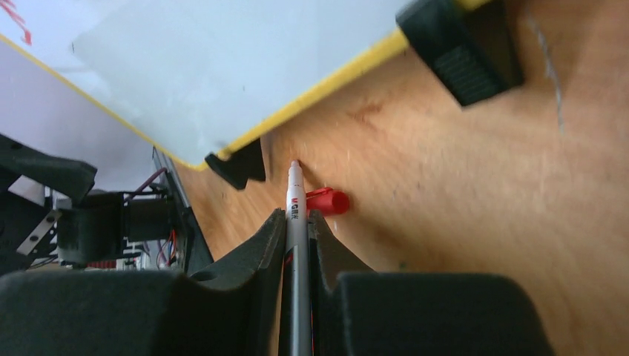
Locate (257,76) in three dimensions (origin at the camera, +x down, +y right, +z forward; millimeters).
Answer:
(-42, -22, 133)

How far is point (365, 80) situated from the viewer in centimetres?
14.2

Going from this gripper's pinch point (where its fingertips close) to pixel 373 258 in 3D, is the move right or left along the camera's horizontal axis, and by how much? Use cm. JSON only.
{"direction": "right", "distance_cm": 3.3}

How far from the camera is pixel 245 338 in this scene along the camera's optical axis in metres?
0.061

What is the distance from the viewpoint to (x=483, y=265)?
9.8 cm

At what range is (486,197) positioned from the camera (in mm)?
97

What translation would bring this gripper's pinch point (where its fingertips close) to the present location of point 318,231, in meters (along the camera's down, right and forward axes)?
(0.000, 0.008, -0.037)

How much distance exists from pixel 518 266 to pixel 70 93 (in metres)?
0.753

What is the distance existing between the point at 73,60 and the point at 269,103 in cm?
15.3

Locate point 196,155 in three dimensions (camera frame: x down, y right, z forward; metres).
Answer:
(-0.016, -0.087, 0.242)

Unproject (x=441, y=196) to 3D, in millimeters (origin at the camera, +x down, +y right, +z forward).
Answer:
(7, 45, 110)

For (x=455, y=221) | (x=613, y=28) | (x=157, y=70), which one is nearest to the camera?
(x=613, y=28)

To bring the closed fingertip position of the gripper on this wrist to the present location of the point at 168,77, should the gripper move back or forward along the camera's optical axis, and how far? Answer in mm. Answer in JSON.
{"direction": "forward", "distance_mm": 19}

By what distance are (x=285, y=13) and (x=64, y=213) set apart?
410 mm

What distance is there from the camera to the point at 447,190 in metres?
0.108

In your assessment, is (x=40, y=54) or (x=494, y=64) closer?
(x=494, y=64)

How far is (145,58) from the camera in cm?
16.2

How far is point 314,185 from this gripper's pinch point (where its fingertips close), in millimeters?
31

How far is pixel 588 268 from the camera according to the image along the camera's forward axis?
76 millimetres

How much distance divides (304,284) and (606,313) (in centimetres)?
7.7

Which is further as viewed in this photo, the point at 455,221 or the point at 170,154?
the point at 170,154

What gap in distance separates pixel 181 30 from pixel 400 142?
3.96 inches

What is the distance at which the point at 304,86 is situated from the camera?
125 millimetres

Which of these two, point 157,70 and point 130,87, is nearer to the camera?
point 157,70

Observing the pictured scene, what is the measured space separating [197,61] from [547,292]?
0.153m

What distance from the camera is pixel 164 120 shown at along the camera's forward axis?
0.218 m

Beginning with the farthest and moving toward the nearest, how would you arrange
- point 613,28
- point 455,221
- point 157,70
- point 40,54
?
point 40,54 > point 157,70 > point 455,221 > point 613,28
